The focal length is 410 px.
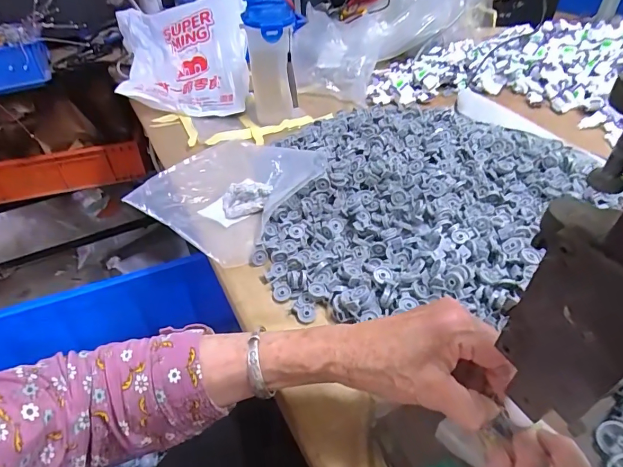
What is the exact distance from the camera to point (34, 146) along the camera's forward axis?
1.25m

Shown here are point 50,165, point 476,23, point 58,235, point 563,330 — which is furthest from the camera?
point 58,235

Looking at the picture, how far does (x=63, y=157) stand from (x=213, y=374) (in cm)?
104.3

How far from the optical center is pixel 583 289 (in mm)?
181

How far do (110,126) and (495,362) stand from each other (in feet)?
3.96

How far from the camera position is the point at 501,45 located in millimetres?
801

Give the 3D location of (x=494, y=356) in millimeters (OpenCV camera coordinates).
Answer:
(122, 82, 272)

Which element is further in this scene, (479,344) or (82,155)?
(82,155)

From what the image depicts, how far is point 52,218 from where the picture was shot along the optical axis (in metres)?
1.41

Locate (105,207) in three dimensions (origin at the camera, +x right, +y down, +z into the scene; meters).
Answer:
(-0.747, -0.093, 1.476)

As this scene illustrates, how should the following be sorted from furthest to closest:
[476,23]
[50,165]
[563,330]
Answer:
[50,165] > [476,23] > [563,330]

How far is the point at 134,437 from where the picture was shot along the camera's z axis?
319 mm

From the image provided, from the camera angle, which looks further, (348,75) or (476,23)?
(476,23)

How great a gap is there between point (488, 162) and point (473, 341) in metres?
0.37

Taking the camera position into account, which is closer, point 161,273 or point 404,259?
point 404,259

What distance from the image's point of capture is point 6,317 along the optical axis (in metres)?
0.72

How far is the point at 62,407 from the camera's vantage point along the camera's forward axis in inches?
11.07

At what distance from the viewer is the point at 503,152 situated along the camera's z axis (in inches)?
22.24

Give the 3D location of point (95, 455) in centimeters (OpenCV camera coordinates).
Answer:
(-16.5, 17.0, 31.1)

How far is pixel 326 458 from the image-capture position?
0.33m

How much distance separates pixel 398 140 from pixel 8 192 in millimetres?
1091

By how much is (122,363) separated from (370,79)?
2.288 feet

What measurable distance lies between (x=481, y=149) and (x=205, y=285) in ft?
1.79
